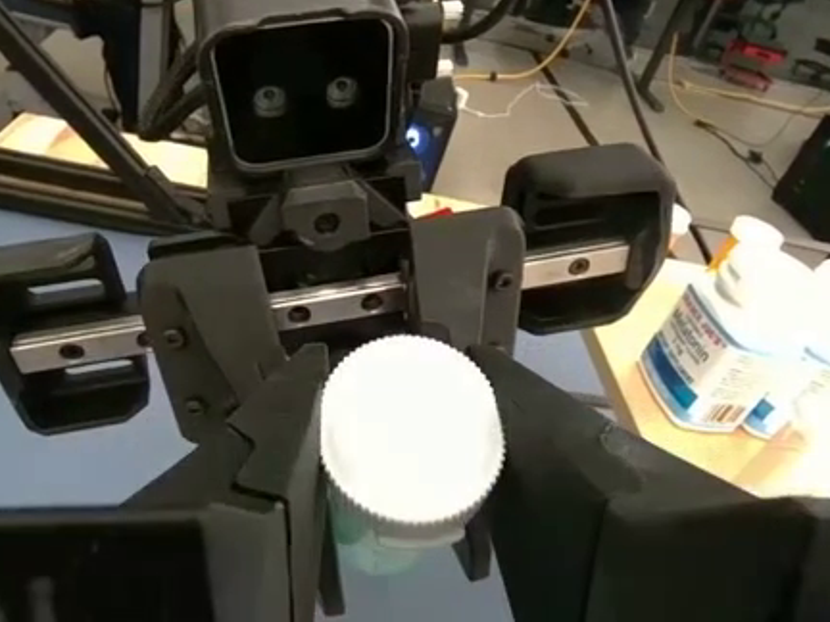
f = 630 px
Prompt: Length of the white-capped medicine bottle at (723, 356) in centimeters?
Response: 8.5 cm

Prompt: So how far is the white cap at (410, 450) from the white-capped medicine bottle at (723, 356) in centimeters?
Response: 24.7 cm

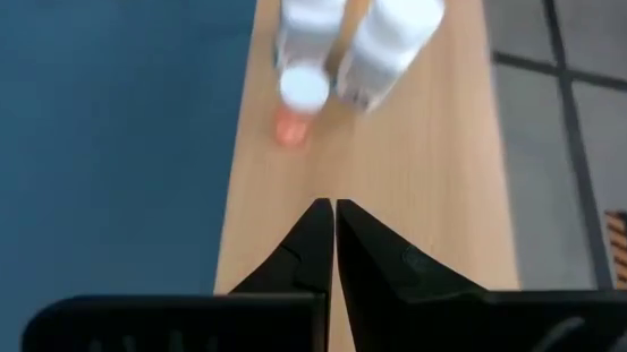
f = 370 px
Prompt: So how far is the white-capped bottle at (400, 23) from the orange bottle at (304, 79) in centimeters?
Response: 6.2 cm

